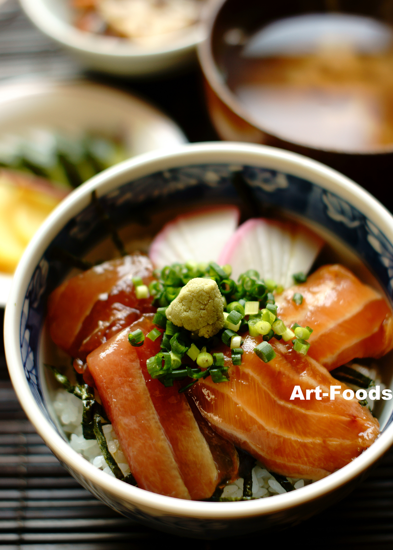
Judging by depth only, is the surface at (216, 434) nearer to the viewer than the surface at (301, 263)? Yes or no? yes
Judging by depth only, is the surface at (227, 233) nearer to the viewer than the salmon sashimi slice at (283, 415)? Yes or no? no
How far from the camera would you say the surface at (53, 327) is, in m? Around 0.229 meters.
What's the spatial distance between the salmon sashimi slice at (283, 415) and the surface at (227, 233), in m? Roughly 0.083 meters in a straight line.
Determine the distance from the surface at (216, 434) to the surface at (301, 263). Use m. Straight line: 0.077 meters.
